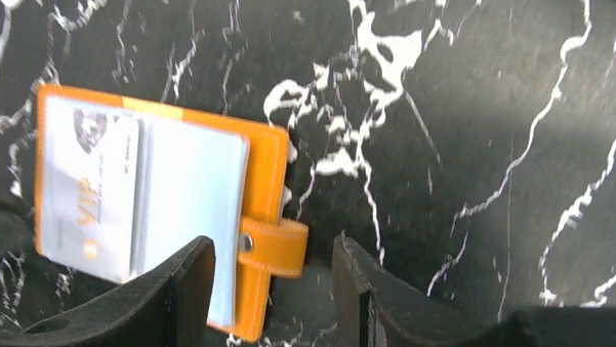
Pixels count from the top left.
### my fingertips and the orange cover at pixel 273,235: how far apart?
Around 4.5 cm

